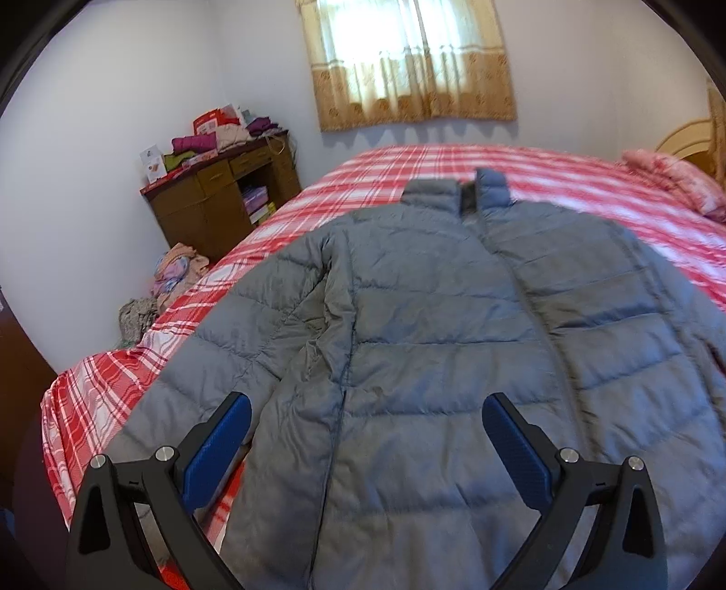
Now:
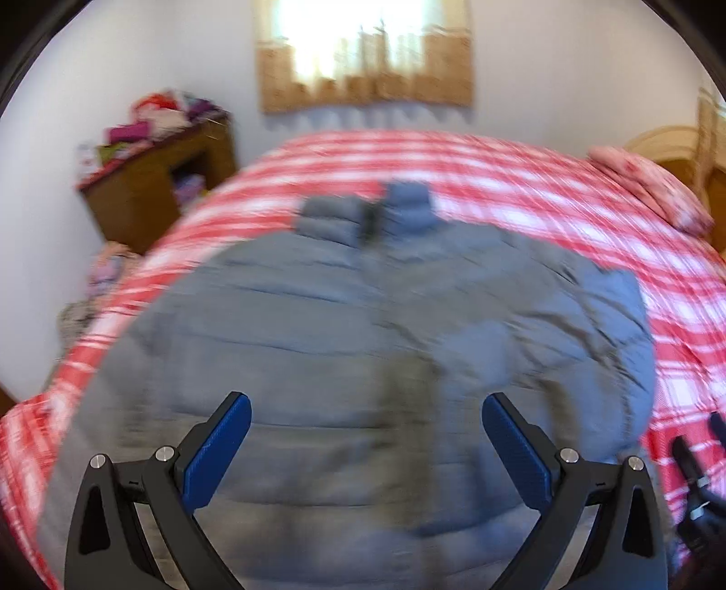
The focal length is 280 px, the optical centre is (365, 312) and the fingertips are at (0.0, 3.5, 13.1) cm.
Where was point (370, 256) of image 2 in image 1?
[470, 220]
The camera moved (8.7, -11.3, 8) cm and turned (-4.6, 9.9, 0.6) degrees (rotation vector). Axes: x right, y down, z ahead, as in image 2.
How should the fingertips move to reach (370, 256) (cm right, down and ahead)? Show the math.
Match in image 1: (470, 220)
Lens distortion: too large to triangulate
Estimated depth ≈ 34.0 cm
Right of the camera = (x − centre x) × depth / focal length = (370 − 365) × 34.0 / 280 = 0.6 cm
Down from the camera = (y − centre y) × depth / focal length = (256 − 312) × 34.0 / 280 = -6.8 cm
From the fingertips = (right, down, depth) − fingertips = (0.6, -6.8, 34.0) − (0.0, 3.5, 13.1) = (0.6, -10.3, 20.9) cm
Between the fingers? no
